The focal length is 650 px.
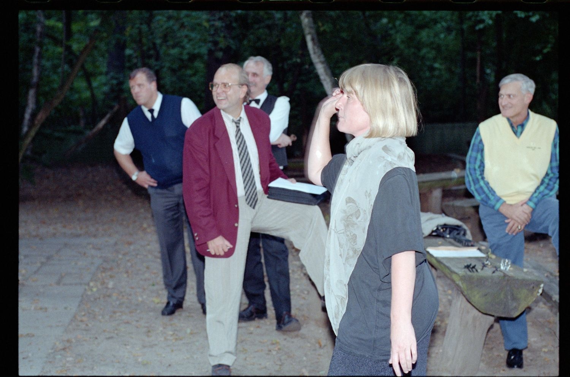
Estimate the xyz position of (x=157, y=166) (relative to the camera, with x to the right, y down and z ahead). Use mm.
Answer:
(-1124, -198, 5773)

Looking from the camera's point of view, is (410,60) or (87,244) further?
(410,60)

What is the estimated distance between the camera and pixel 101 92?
24.9 m

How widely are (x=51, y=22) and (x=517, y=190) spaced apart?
18.4 m

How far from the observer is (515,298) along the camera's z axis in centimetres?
428

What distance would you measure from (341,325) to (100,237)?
8.02 meters

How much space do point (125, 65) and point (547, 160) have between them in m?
20.3

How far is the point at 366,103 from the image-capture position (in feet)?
7.70

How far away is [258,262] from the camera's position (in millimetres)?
5746

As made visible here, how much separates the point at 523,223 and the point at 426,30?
66.9 feet

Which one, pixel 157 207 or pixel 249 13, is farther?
pixel 249 13

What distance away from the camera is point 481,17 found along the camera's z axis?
17047mm

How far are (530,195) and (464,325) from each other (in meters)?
1.11

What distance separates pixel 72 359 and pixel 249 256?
5.41ft

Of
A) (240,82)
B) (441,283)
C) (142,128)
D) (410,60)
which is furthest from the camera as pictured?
(410,60)

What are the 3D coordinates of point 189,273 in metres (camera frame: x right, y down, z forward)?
(-1.14, 1.02, 7.82)

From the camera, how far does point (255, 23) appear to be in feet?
51.6

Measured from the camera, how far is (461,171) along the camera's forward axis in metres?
13.2

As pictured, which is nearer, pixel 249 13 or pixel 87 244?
pixel 87 244

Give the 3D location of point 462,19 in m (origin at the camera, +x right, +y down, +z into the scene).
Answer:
(5.92, -5.63, 21.81)

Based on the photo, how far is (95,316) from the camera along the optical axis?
604 cm

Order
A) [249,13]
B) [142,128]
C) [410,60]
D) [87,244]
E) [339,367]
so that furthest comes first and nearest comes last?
[410,60] > [249,13] > [87,244] > [142,128] > [339,367]

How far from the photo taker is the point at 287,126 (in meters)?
5.57
